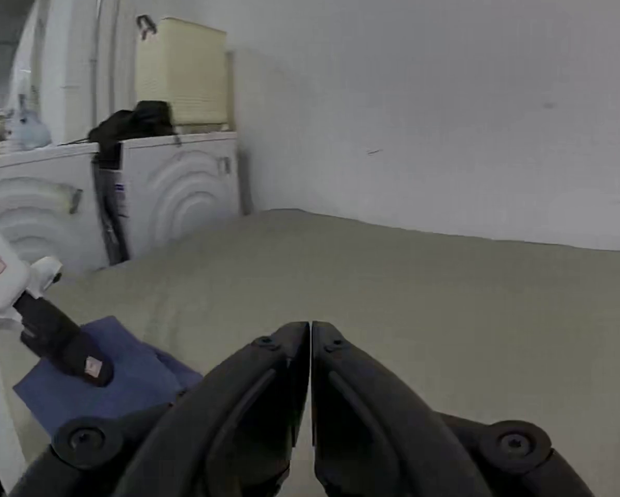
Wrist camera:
farther from viewpoint the spot at pixel (367, 393) vs the spot at pixel (389, 36): The spot at pixel (389, 36)
which farther the spot at pixel (251, 173) or the spot at pixel (393, 143): The spot at pixel (251, 173)
depth reading for the spot at pixel (508, 0): 59 cm
the spot at pixel (264, 52) distance from lens: 110 cm
the spot at pixel (441, 134) distance from viewpoint: 89 cm
range the spot at pixel (389, 36) to the spot at pixel (251, 173): 86 cm
